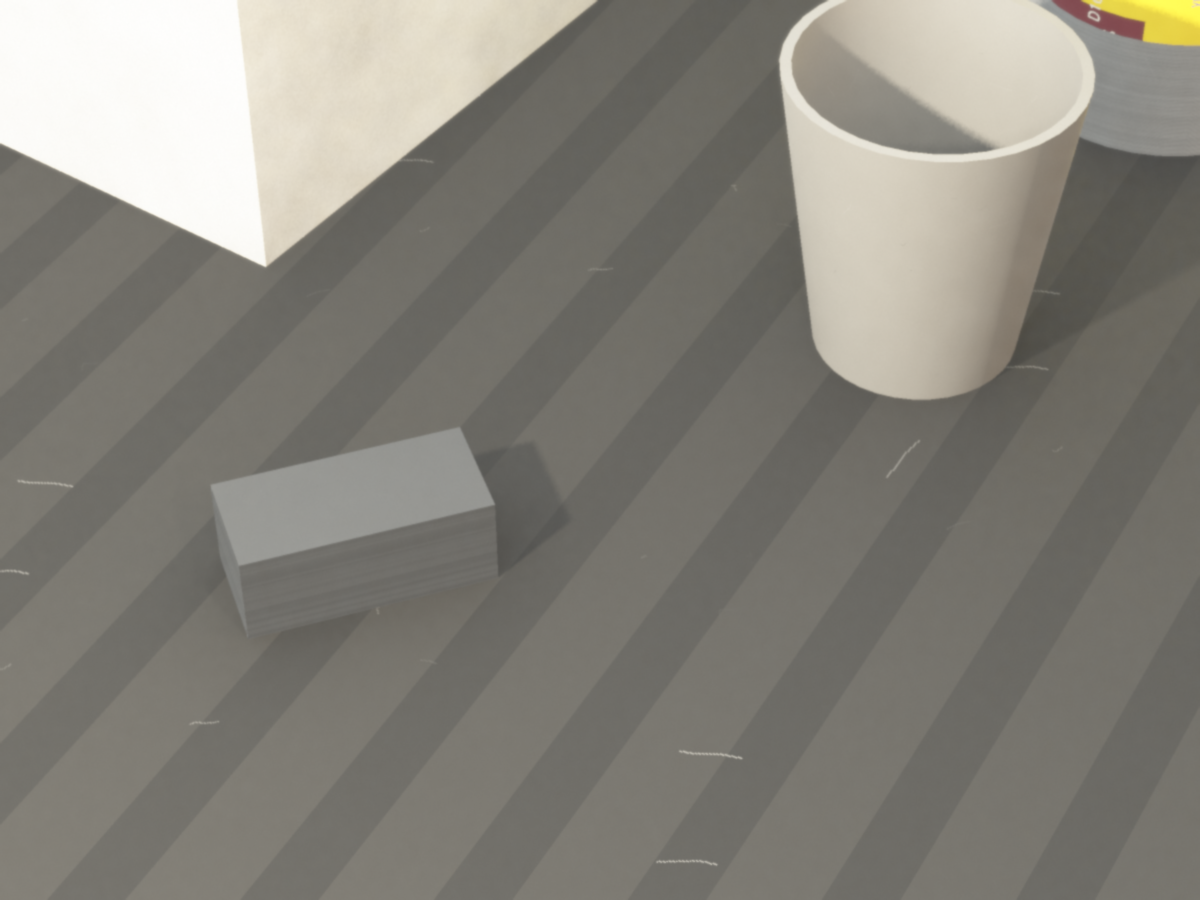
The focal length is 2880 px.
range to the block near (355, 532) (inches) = 28.0
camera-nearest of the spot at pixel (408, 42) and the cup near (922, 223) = cup near (922, 223)
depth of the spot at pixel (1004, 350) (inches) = 30.9
